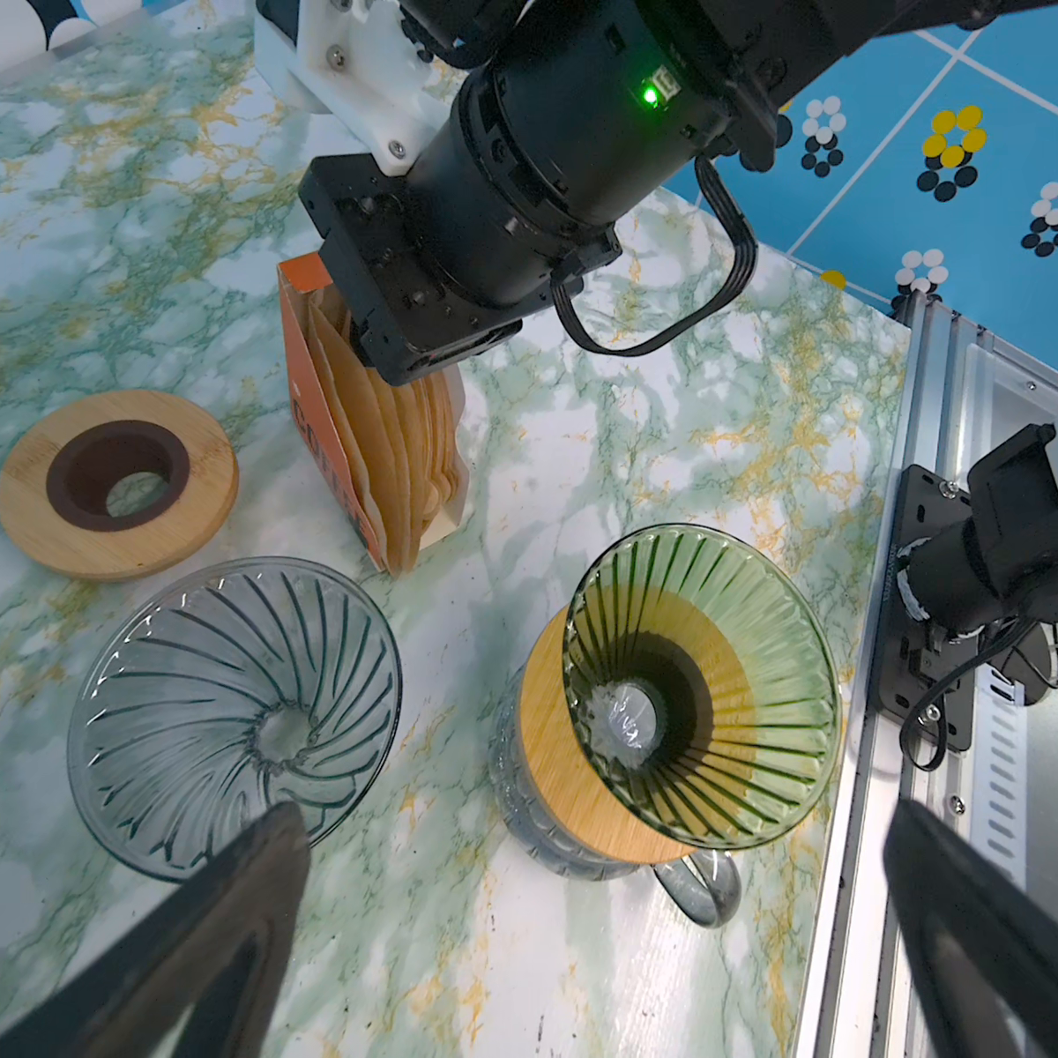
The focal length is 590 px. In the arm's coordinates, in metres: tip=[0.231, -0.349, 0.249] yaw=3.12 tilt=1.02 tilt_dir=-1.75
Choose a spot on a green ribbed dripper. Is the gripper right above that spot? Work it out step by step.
Green ribbed dripper: at (700, 685)
Where the gripper would land: (466, 857)
Offset right in the image ~ 0.079 m
Offset up in the image ~ 0.056 m
Image right, in the arm's axes = (cos(yaw), sin(yaw)) = (cos(3.12), sin(3.12)) = (-1.000, 0.022)
Image up, in the arm's axes = (-sin(yaw), cos(yaw)) = (-0.022, -1.000)
Move = offset right * image right + offset up * image up = 0.079 * (-1.000, 0.022) + 0.056 * (-0.022, -1.000) = (-0.080, -0.054) m
New position = tip + move = (0.231, -0.349) + (-0.080, -0.054) = (0.151, -0.403) m
Length of the move = sqrt((-0.080)**2 + (-0.054)**2) = 0.097 m
Lined up (within 0.02 m)? 0.097 >= 0.02, so no
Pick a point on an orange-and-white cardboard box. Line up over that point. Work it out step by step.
Orange-and-white cardboard box: at (383, 450)
Where the gripper would land: (466, 857)
Offset right in the image ~ -0.065 m
Offset up in the image ~ 0.163 m
Image right, in the arm's axes = (cos(yaw), sin(yaw)) = (cos(3.12), sin(3.12)) = (-1.000, 0.022)
Image up, in the arm's axes = (-sin(yaw), cos(yaw)) = (-0.022, -1.000)
Move = offset right * image right + offset up * image up = -0.065 * (-1.000, 0.022) + 0.163 * (-0.022, -1.000) = (0.061, -0.164) m
New position = tip + move = (0.231, -0.349) + (0.061, -0.164) = (0.292, -0.513) m
Length of the move = sqrt(0.061**2 + (-0.164)**2) = 0.175 m
Lined up before moving (within 0.02 m)? 0.175 >= 0.02, so no
